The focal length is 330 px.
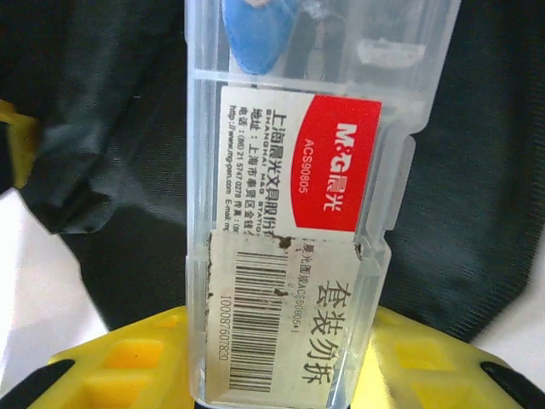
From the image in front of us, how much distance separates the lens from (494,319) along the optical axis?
5.99 inches

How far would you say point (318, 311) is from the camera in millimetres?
70

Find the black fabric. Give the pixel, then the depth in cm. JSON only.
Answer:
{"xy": [477, 214], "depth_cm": 15.0}

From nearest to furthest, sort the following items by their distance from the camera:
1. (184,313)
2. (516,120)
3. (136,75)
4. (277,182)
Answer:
(277,182) < (184,313) < (516,120) < (136,75)

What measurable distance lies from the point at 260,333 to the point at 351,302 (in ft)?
0.069

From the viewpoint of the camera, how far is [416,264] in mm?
162

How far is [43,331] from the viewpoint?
0.335 metres

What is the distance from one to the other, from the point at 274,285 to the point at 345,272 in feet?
0.048

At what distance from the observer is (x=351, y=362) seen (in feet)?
0.245

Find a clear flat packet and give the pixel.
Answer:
[289, 170]

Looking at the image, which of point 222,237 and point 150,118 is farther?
point 150,118

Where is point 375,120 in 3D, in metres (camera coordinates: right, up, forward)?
(0.018, 0.014, 0.057)

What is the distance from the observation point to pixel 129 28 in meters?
0.176

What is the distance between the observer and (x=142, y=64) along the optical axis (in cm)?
18.6

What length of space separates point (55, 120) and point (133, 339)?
172 millimetres

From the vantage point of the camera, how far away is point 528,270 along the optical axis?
0.146 meters

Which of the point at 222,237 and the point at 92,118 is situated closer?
the point at 222,237

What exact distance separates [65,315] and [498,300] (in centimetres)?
34.8

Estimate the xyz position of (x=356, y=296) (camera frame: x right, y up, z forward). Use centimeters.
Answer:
(1.8, -1.9, 6.8)
